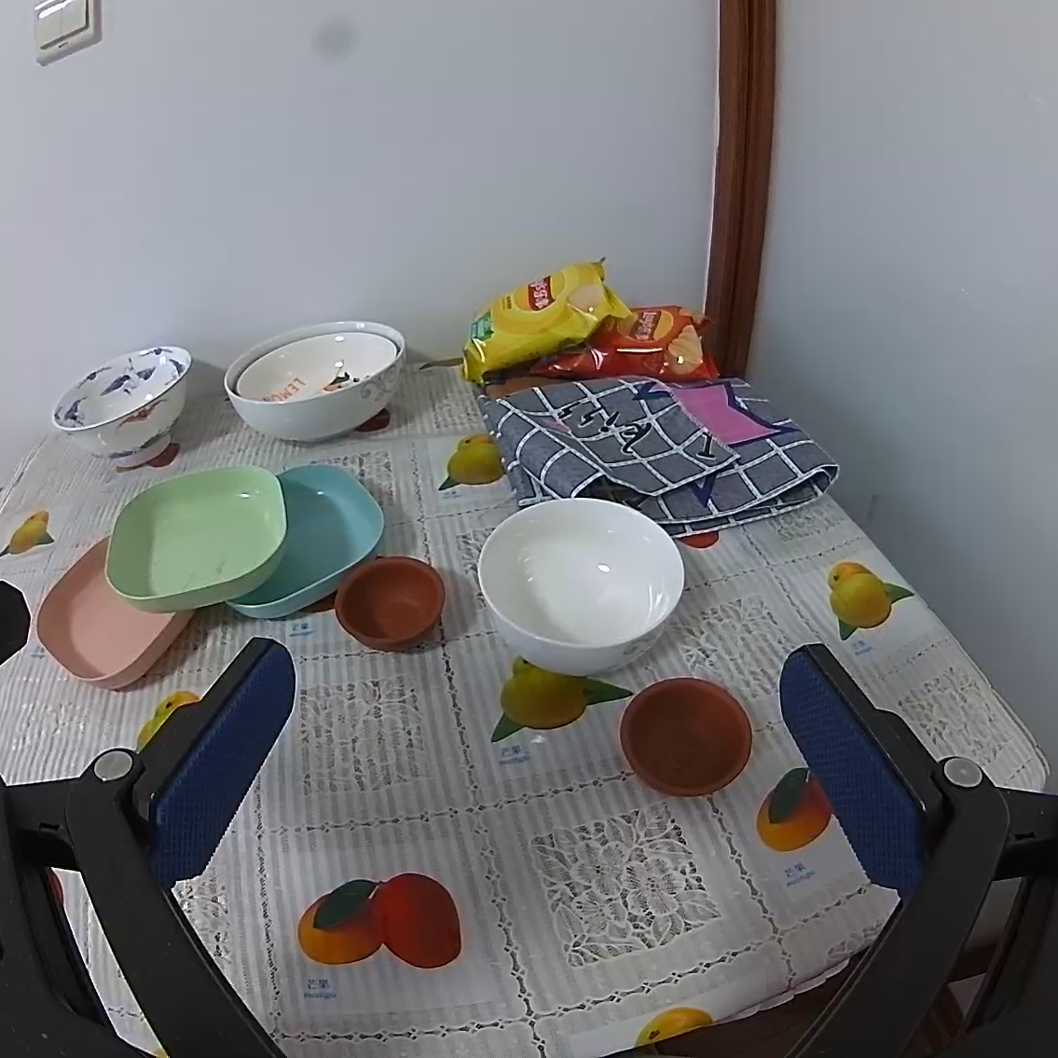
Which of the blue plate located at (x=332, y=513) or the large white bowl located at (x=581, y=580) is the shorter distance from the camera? large white bowl
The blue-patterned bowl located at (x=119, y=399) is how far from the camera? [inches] 21.9
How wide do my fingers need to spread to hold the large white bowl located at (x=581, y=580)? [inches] 4.6
